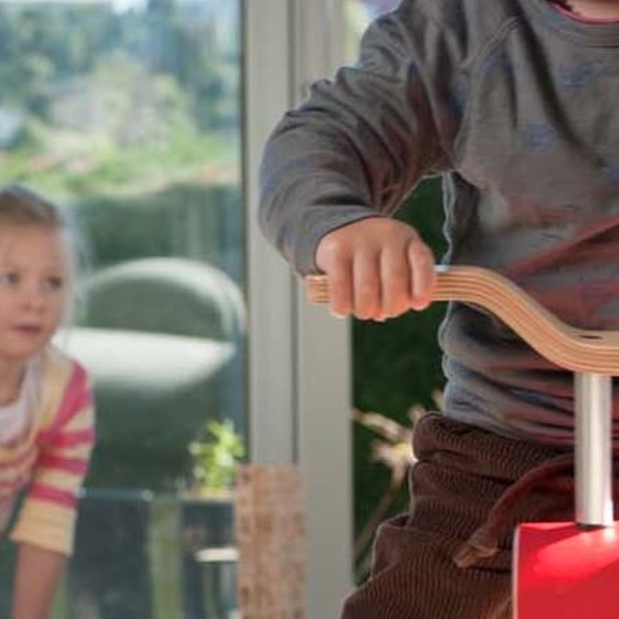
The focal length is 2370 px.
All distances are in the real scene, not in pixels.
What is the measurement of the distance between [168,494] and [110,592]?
0.51 ft

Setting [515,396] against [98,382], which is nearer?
[515,396]

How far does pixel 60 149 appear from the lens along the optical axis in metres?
3.28

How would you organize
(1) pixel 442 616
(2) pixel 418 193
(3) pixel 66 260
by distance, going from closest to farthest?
1. (1) pixel 442 616
2. (3) pixel 66 260
3. (2) pixel 418 193

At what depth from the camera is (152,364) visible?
3299 millimetres

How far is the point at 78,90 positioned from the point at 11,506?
0.59 meters

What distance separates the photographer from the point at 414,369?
4776 mm

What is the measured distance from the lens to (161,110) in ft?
10.8

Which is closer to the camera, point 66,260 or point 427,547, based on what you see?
point 427,547

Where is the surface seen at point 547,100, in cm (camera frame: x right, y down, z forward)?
(14, -12, 139)

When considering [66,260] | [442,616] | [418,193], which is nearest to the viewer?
[442,616]

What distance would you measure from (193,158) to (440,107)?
74.7 inches

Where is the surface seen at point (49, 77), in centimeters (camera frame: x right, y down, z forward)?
(-36, -32, 328)

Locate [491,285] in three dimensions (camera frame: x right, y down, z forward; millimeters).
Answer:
(92, -12, 1193)

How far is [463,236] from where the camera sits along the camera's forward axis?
145cm

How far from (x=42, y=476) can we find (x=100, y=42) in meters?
0.63

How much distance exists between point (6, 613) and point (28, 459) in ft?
0.85

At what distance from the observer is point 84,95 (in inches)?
129

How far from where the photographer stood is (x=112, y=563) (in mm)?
3256

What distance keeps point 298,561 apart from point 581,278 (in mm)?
1575

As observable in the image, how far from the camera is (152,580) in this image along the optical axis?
326 centimetres

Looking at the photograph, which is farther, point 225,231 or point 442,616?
point 225,231

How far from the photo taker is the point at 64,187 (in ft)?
10.8
